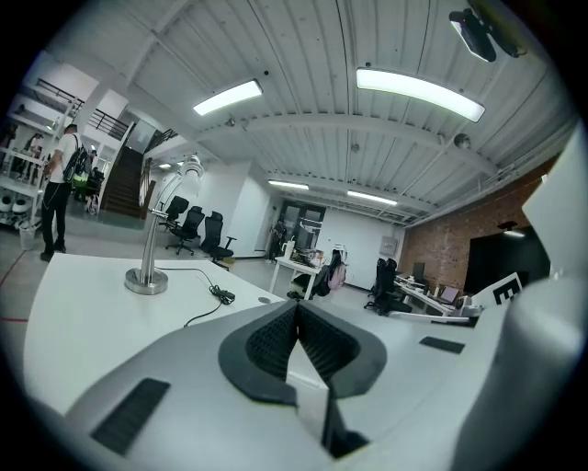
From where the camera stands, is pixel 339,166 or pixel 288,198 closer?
pixel 339,166
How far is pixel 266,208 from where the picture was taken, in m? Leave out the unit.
4.64
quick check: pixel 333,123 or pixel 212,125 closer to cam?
pixel 333,123
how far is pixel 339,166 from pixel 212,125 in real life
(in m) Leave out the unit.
2.88
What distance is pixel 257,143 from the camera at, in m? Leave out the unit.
2.66
